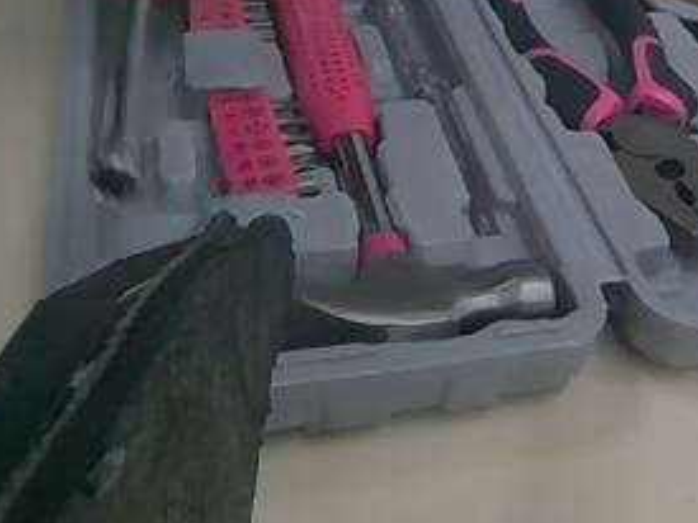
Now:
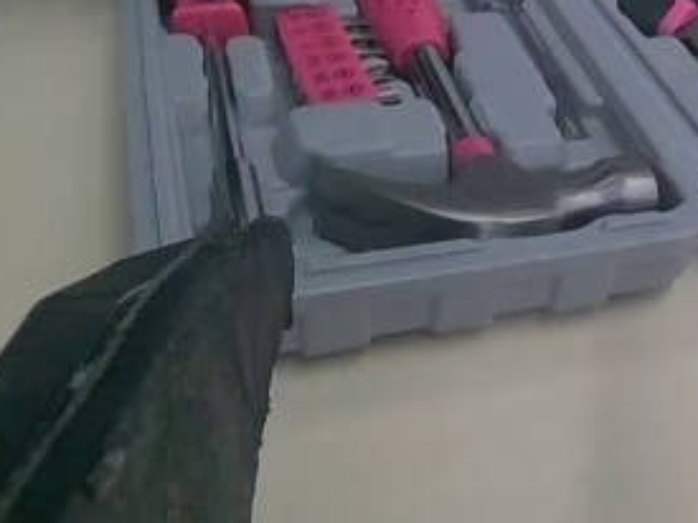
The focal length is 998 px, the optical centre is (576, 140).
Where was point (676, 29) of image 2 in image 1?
[598, 122]
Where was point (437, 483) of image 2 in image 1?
out of view
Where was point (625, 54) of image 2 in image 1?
[543, 149]
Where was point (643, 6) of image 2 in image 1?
[569, 97]
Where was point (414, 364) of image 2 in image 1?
[306, 460]
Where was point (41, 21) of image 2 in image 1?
out of view
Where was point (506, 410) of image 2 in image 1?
[389, 509]
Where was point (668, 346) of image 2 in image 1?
[554, 448]
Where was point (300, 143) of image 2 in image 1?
hidden
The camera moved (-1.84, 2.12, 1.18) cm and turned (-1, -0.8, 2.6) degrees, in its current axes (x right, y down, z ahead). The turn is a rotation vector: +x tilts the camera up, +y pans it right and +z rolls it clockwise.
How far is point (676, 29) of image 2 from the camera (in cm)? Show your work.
In image 1: (598, 122)
Lens distortion: small
Without the rotation = (598, 122) rotated by (1, 0.8, -2.6) degrees = (611, 103)
Shift in y = 103 - 29 = 74 px
Pixels from centre = 103 - 140 = -37 px
Depth = (focal length * move down - pixels from centre * move ahead) / shift = (998 * 2.12 - (-37) * 1.18) / 74 = (2115.76 - (-43.66)) / 74 = 2159.42 / 74 = 29.2 cm
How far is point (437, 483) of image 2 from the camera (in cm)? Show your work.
In image 1: out of view, so can't triangulate
Depth ~ 17.8 cm
